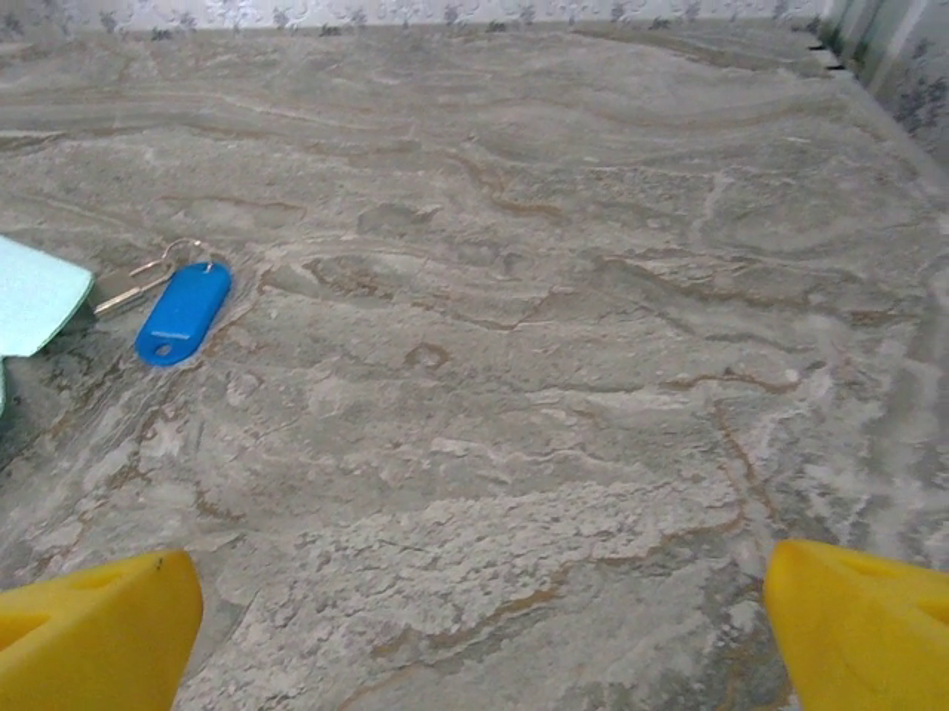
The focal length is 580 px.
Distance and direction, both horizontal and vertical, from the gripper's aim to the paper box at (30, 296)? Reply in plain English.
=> 0.149 metres to the left and 0.008 metres up in the end effector's frame.
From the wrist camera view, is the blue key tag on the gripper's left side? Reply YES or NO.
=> YES
